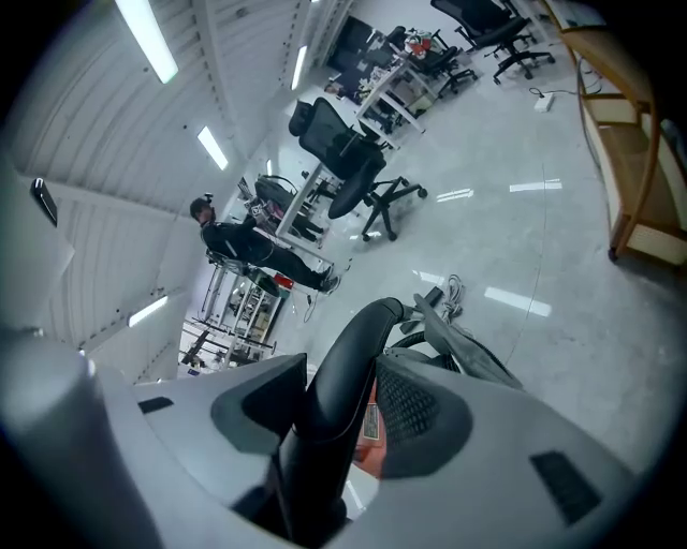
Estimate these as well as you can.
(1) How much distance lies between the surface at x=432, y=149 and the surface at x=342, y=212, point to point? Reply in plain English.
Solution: The distance is about 109 centimetres.
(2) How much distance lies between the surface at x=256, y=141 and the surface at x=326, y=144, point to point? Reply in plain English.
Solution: The distance is about 388 centimetres.
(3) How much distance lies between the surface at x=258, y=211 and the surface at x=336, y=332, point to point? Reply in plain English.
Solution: The distance is about 129 centimetres.
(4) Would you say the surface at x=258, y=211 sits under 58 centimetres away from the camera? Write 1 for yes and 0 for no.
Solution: 0
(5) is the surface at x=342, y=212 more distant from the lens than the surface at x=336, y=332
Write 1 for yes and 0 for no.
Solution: 0
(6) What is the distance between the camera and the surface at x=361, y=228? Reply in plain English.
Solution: I'd say 177 centimetres.
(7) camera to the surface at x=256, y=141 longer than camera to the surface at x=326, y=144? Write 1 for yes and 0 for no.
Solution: 1
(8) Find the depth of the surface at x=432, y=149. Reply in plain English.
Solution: That's 116 centimetres.
